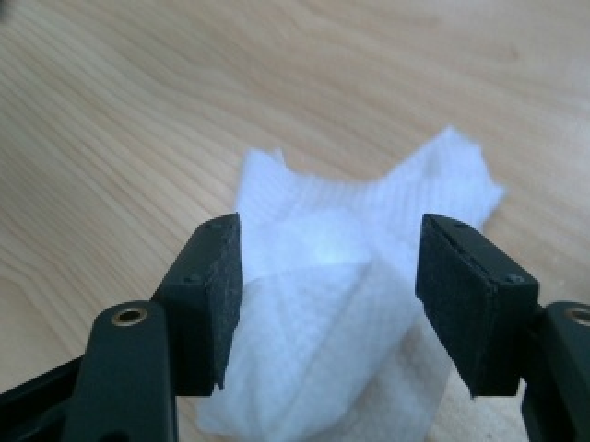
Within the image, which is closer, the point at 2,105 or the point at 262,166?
the point at 262,166

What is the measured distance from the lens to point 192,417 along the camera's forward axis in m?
0.109

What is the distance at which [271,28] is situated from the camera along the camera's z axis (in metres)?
0.204

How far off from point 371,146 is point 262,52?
78 mm

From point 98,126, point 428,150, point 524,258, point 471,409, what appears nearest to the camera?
point 471,409

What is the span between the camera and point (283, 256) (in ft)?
0.430

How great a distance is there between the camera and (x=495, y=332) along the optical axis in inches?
2.43

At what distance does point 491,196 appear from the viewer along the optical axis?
0.474ft

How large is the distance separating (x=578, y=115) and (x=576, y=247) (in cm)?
6.3

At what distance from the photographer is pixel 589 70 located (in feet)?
0.566

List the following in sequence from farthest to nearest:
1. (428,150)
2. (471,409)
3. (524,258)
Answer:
(428,150), (524,258), (471,409)

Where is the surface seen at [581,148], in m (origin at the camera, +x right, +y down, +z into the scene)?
(0.111, -0.028, 0.153)

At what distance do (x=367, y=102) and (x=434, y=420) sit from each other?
0.408 ft

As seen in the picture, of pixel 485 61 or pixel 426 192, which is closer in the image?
pixel 426 192

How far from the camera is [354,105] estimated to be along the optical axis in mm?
173

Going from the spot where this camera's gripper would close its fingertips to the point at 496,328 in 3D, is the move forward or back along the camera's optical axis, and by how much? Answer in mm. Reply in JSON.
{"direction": "back", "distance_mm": 51}

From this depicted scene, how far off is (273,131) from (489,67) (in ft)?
0.334

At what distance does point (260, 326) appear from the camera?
0.390ft

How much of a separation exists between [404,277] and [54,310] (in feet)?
0.386

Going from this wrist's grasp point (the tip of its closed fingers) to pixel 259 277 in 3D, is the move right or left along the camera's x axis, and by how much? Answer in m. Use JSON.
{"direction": "left", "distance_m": 0.021}

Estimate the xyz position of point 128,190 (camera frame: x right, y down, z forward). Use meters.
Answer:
(-0.066, -0.012, 0.160)

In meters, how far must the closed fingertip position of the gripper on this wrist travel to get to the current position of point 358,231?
0.030

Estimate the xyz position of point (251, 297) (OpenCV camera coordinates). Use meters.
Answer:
(-0.013, 0.024, 0.125)

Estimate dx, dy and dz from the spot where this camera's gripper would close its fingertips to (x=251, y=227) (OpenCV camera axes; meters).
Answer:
(-0.025, -0.004, 0.032)

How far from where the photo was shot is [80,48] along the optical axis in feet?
0.685

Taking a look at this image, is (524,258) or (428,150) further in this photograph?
(428,150)

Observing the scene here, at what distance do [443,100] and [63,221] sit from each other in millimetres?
162
